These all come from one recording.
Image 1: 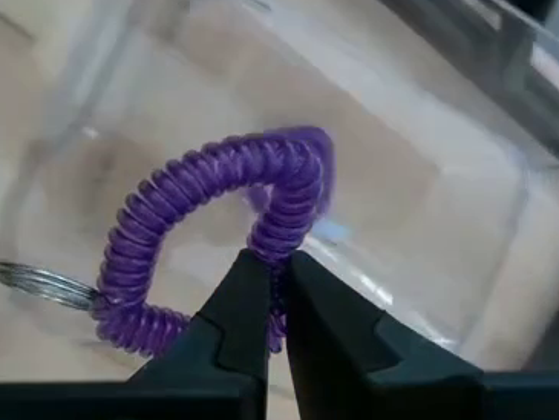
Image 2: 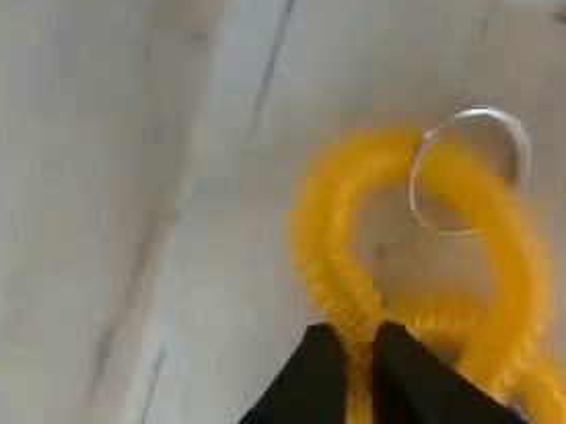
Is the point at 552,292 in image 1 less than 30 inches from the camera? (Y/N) Y
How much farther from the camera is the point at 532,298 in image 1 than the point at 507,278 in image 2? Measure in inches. 7.8 inches
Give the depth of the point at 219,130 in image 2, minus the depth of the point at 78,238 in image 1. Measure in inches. -4.2 inches
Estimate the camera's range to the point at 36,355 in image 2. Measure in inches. ~5.8 inches
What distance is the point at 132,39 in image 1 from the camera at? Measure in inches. ~9.3 inches
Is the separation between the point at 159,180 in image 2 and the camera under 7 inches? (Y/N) Y
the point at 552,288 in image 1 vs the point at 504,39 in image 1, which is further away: the point at 552,288 in image 1
